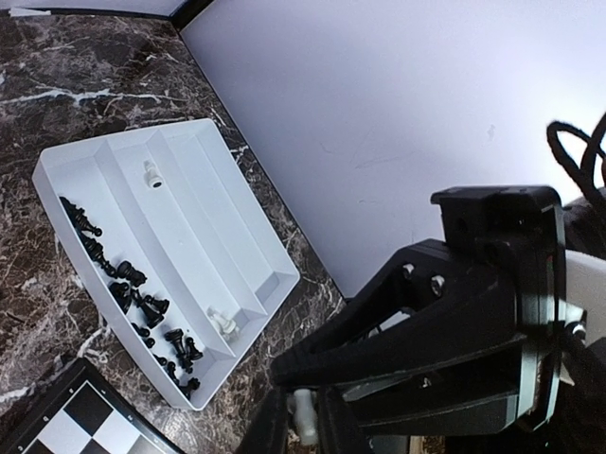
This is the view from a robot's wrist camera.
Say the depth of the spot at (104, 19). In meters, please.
Maybe 0.355 m.
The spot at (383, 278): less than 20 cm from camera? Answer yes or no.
Yes
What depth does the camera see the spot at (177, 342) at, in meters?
About 0.289 m from the camera.
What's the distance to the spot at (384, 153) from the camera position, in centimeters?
About 57.3 cm.
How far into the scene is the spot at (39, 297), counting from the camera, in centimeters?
Somewhere near 20.2 cm.
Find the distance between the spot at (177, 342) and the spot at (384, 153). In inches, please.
Straight line: 18.5 in.
